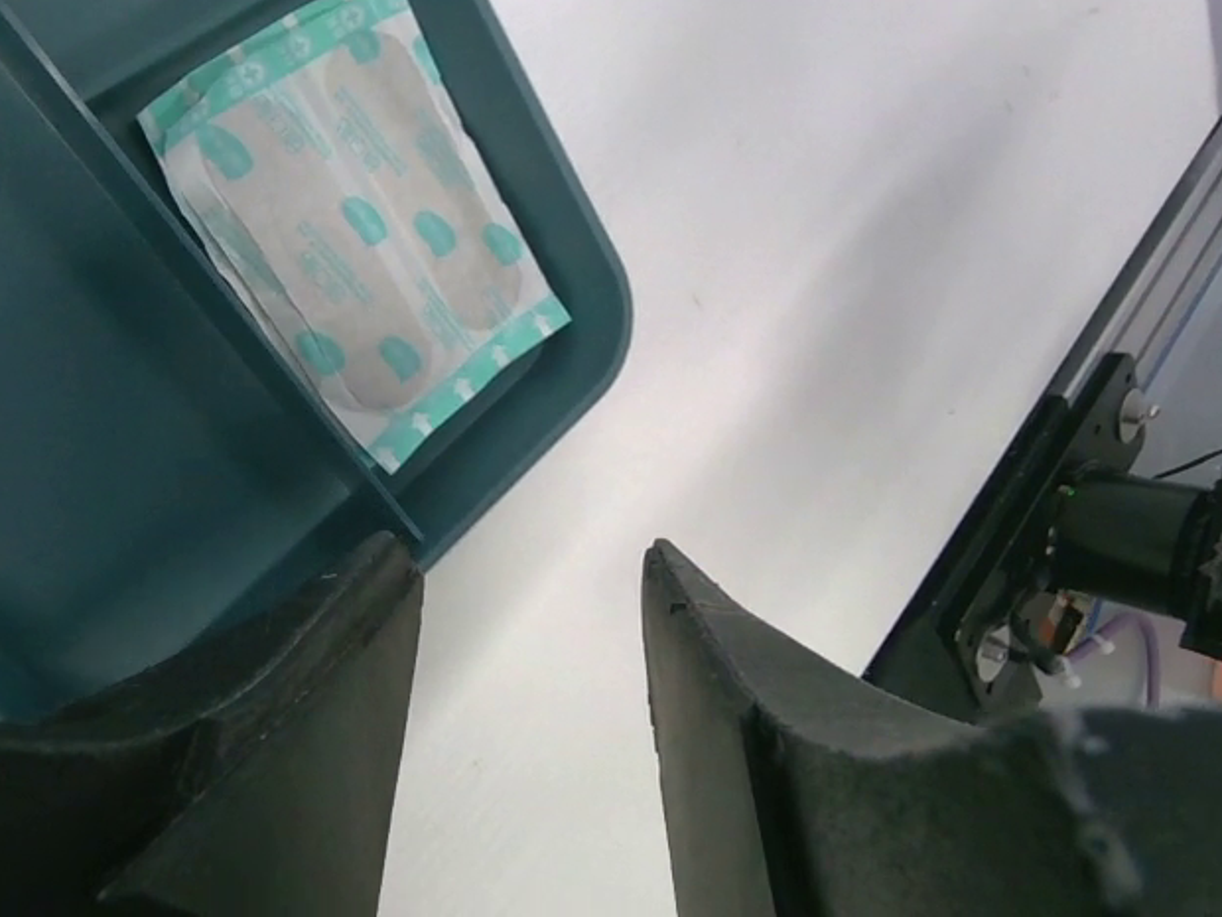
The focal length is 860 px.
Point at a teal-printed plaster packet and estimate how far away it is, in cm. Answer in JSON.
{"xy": [336, 196], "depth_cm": 18.1}
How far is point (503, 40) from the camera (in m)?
0.182
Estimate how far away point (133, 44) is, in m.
0.159
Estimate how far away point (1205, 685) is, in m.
0.624
